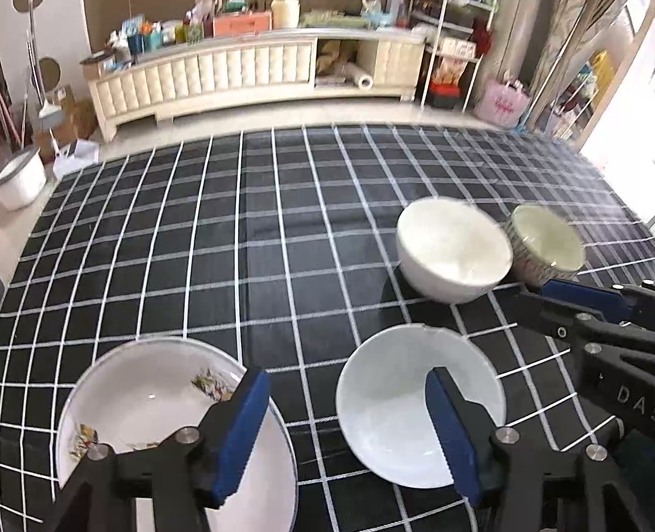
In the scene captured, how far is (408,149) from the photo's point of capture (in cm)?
46.3

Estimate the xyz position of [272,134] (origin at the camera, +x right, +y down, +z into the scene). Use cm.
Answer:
(-8.7, -20.4, 47.0)

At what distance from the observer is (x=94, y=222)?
0.342 meters

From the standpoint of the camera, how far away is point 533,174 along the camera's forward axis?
0.466 metres

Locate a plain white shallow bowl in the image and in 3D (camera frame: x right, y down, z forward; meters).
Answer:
(393, 407), at (0.048, 0.104, 0.219)

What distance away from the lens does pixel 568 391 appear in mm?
229

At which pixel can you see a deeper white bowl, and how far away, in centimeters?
(452, 254), 31.5 centimeters

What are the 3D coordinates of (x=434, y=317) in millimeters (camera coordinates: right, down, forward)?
(96, 47, 280)

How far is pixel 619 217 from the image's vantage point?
1.406 feet

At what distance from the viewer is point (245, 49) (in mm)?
1197

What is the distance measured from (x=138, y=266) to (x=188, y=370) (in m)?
0.163

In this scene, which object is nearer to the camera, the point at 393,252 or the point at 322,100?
the point at 393,252

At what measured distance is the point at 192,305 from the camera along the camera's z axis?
276mm

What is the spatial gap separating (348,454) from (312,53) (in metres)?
1.582

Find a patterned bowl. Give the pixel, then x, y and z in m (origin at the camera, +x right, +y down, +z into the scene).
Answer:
[546,244], at (0.262, -0.030, 0.326)

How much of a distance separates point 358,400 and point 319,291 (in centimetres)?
11.2

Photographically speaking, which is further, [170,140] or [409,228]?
[170,140]

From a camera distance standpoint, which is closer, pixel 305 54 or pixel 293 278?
pixel 293 278

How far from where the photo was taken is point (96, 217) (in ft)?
1.142

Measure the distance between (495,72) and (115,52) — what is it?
1.943 meters
